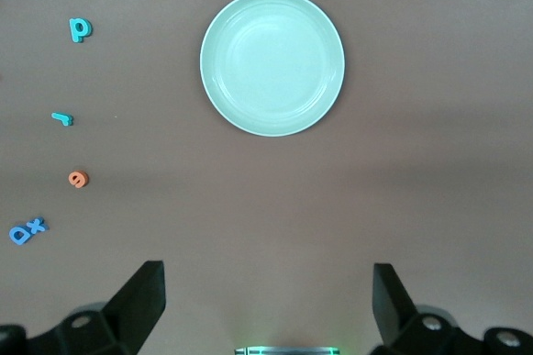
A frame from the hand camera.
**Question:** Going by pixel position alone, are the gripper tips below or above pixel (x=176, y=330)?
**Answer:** In the photo, the gripper tips are above pixel (x=176, y=330).

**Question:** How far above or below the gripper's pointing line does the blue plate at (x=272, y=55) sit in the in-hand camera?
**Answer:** You need 142 mm up.

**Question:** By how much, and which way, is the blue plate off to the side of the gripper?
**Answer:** About 20 mm left, I think.

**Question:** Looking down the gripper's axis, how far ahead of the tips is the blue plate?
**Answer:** Approx. 359 mm.

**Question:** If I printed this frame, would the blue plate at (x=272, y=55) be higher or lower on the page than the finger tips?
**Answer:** In the frame, the blue plate at (x=272, y=55) appears higher than the finger tips.

